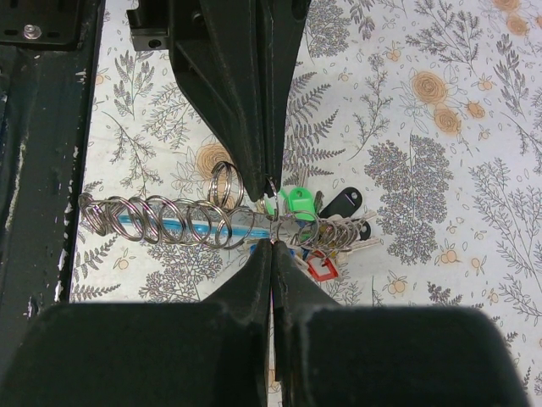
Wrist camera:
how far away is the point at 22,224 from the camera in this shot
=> 26.0cm
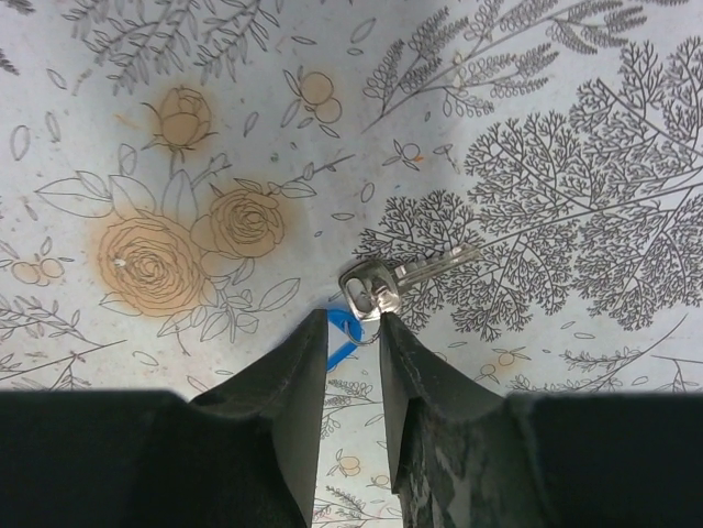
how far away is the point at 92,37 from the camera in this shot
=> 12.8cm
